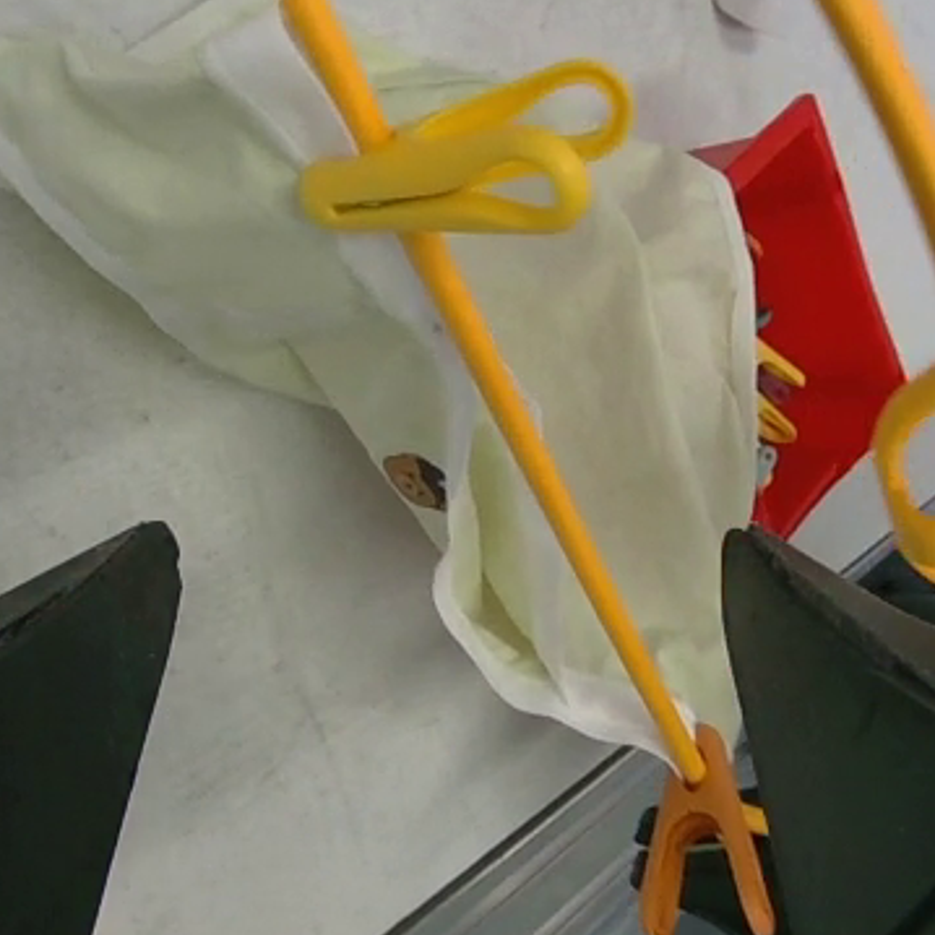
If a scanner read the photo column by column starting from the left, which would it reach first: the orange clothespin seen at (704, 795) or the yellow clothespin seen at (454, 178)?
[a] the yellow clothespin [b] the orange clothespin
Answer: [a] the yellow clothespin
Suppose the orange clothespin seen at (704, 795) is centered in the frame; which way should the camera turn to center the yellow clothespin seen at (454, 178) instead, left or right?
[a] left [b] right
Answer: [a] left
